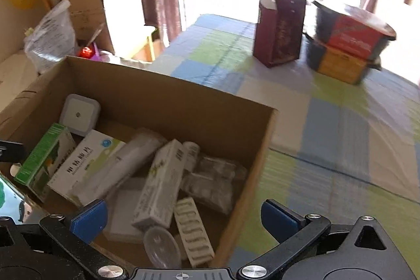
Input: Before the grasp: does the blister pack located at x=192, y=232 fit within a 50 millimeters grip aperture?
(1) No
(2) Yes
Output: 2
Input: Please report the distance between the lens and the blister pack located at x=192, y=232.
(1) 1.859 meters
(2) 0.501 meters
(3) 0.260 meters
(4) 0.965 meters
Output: 3
